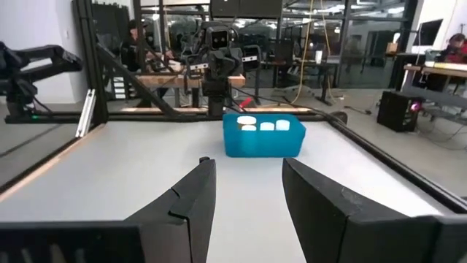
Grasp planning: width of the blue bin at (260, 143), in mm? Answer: about 183 mm
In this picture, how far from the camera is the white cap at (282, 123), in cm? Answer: about 60.2 cm
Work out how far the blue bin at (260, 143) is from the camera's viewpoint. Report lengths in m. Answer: about 0.544 m
